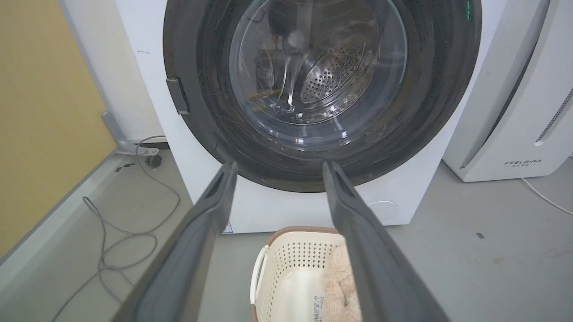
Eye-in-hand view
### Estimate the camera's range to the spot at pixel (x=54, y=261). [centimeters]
The camera is 64.9 centimeters from the spot at pixel (x=54, y=261).

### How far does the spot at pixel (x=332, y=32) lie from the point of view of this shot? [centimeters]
38.1 centimeters, roughly.

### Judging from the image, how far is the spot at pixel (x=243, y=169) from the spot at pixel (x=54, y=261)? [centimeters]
approx 73.3 centimeters

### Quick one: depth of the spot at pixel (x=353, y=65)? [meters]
That's 0.421 meters.

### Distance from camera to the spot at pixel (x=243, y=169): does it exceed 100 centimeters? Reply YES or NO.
NO

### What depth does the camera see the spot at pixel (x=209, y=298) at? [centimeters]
That's 54.4 centimeters.

